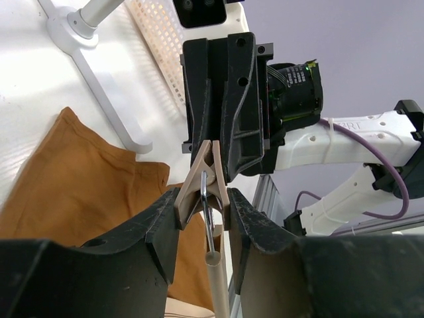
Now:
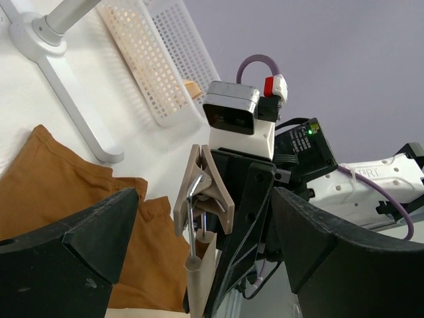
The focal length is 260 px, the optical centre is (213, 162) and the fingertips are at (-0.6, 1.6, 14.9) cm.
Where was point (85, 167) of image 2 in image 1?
[109, 151]
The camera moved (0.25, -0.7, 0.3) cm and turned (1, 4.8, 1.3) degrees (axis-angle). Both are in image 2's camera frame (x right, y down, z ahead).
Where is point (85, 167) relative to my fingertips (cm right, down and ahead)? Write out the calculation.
Same point in image 1: (109, 151)
Lens distortion: small
With the camera's turn undone = (109, 151) rotated by (-1, -4.8, -1.3) degrees = (83, 158)
Shift in y = 158 - 167 = -9 px, too small to triangulate
Estimated depth: about 32.8 cm
Right of the camera: about -16.4 cm
Down from the camera: about 0.7 cm
From the fingertips = (right, down, depth) - fingertips = (-16.4, 0.7, 32.8) - (-0.6, 1.6, 14.9) = (-15.8, -0.9, 17.9) cm
Would closing now pinch that exact spot? no
